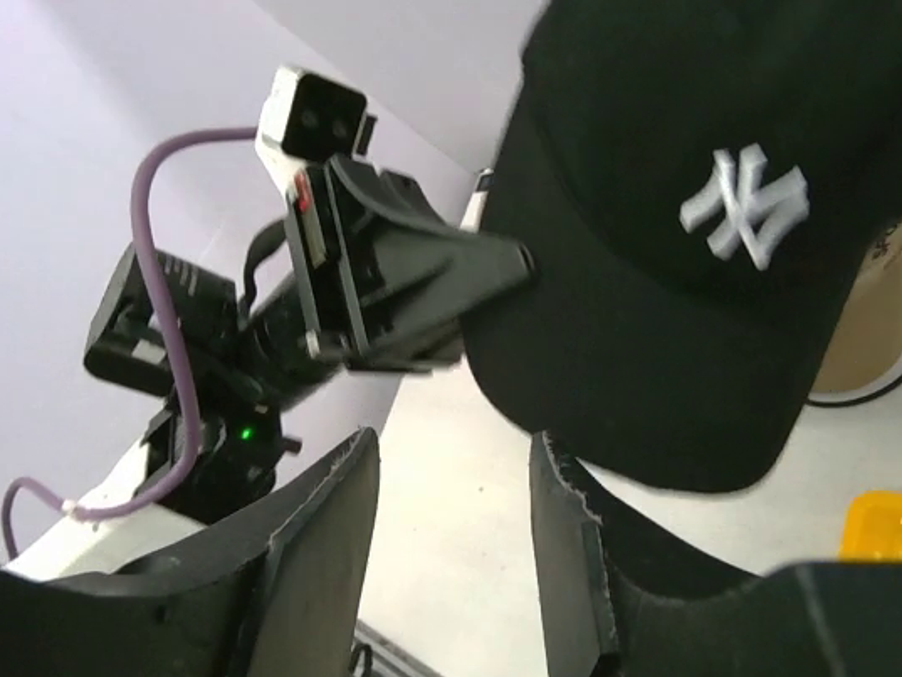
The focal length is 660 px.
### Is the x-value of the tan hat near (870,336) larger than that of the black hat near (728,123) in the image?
yes

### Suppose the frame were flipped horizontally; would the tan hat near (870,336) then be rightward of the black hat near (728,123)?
no

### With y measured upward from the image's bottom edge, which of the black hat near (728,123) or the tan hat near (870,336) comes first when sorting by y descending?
the black hat

